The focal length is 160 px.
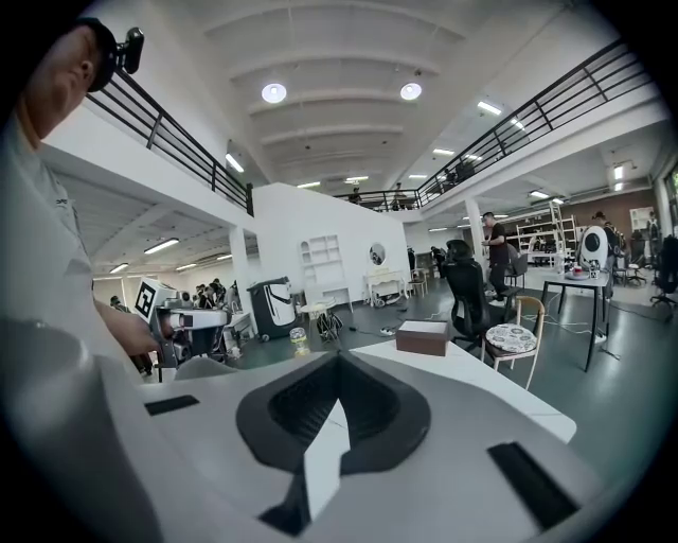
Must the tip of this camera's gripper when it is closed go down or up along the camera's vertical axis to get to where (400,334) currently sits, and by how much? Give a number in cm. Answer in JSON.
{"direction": "down", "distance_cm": 18.9}

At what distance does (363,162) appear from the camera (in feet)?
21.675

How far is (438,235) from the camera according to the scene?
6.782m

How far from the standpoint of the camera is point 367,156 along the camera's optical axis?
620.4 cm

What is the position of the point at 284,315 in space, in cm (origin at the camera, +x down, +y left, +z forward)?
(75.6, 100.5, 273.9)

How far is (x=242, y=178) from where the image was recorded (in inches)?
208.05

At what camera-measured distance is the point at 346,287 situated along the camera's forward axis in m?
3.712

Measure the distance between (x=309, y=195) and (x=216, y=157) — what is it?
2.348 m

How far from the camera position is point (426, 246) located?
6.576m

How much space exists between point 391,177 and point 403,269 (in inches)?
228.15

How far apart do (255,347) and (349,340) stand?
1.610 meters

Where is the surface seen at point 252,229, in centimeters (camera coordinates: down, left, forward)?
(-107.8, 216.3, 359.0)

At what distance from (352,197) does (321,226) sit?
8.791 feet

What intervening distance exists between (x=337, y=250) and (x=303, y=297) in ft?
4.563

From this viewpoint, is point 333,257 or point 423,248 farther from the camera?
point 423,248

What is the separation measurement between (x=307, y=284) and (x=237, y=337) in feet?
6.455

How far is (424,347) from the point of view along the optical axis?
1.737 feet

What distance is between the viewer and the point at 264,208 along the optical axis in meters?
3.765

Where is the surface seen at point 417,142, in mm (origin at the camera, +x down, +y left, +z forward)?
(-4804, -2842, 4584)

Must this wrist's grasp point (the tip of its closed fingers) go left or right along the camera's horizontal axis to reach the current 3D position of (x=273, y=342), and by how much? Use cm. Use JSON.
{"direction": "left", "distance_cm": 115.3}

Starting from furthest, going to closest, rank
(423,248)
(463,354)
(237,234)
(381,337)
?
(423,248)
(237,234)
(381,337)
(463,354)

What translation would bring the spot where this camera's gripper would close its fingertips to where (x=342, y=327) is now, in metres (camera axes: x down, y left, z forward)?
(0.908, -0.046, 2.671)

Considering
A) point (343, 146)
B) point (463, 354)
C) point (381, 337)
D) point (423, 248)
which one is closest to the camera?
point (463, 354)

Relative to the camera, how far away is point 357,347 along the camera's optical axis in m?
2.008

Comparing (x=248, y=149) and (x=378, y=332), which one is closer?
(x=378, y=332)

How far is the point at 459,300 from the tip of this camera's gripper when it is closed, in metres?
1.590
